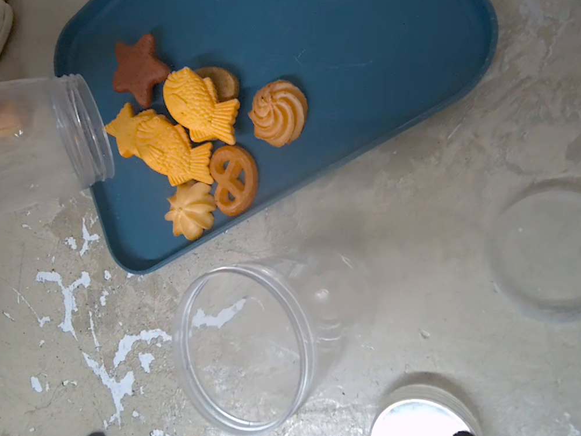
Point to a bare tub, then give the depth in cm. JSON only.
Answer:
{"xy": [246, 344], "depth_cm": 15.5}

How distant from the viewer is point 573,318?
0.700 ft

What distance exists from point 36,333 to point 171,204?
0.665ft

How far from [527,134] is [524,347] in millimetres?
111

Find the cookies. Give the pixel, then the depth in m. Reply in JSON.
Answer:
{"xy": [196, 105], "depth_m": 0.269}

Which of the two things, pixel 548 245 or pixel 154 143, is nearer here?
pixel 548 245

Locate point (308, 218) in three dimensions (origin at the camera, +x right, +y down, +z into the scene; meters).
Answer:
(0.012, 0.001, 0.270)

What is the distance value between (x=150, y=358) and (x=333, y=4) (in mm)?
284

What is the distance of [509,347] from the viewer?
224 mm

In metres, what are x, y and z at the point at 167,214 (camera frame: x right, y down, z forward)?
(-0.096, -0.002, 0.300)

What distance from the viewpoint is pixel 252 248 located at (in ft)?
0.935

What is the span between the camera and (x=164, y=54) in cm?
31.5

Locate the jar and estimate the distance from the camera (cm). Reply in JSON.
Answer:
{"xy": [22, 139], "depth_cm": 20.9}

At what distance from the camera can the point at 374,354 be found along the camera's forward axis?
0.252m

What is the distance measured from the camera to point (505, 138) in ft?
0.750

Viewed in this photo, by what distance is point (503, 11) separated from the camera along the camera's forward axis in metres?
0.231

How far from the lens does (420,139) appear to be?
245 mm

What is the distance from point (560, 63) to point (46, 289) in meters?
0.430

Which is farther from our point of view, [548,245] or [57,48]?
[57,48]

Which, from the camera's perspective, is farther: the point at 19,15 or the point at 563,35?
the point at 19,15
